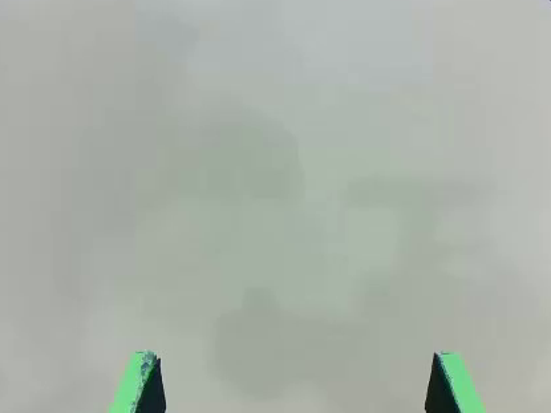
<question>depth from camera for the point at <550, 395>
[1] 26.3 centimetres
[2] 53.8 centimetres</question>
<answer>[1] 26.3 centimetres</answer>
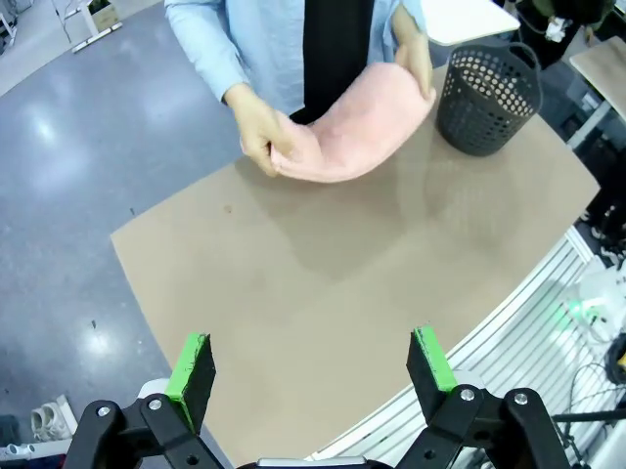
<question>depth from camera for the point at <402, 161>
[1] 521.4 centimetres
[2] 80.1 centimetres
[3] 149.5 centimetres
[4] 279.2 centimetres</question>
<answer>[2] 80.1 centimetres</answer>
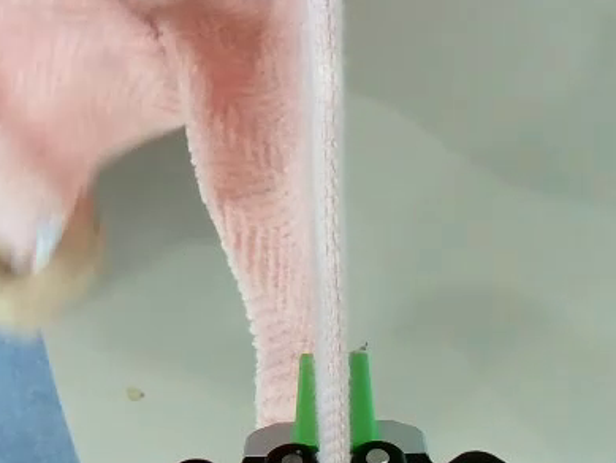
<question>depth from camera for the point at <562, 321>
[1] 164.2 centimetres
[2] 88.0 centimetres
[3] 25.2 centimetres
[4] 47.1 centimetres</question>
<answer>[4] 47.1 centimetres</answer>
